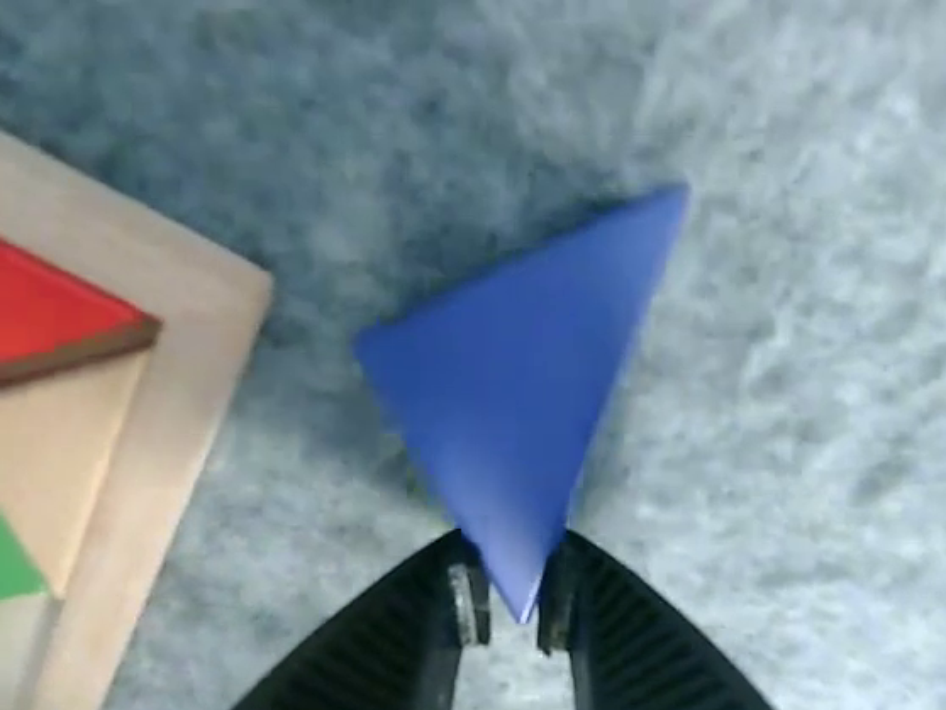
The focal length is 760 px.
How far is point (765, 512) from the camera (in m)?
0.120
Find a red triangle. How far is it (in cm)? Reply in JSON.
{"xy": [61, 322], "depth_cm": 10.1}
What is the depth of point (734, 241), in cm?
10.2
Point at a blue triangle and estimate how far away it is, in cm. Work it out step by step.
Location: (495, 377)
Edge pixels: (391, 324), (604, 405)
Size in pixels = √((604 − 391)² + (405 − 324)²) = 228 px
Actual size ≈ 3.1 cm
Depth = focal length × actual size ÷ size in pixels = 760 × 3.1 ÷ 228 = 10.3 cm
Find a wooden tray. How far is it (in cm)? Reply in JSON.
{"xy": [104, 439], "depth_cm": 10.9}
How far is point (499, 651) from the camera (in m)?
0.134
